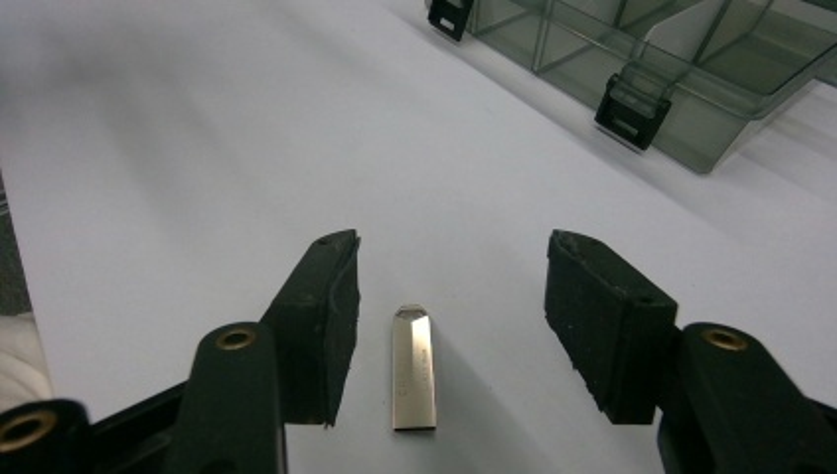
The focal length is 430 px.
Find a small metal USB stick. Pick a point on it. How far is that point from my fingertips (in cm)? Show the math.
Where the fingertips would meet: pixel (451, 261), depth ≈ 11.2 cm
Small metal USB stick: pixel (413, 366), depth ≈ 13.2 cm
Forward = object depth - fingertip depth = 13.2 - 11.2 = 2.0 cm
Right of the fingertips ≈ -1.0 cm
Down from the fingertips ≈ 3.4 cm
Straight-line distance = √(forward² + right² + down²) = √(2.0² + (-1.0)² + 3.4²) = 4.1 cm
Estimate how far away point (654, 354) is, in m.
0.066
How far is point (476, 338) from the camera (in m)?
0.140
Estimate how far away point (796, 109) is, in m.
0.207
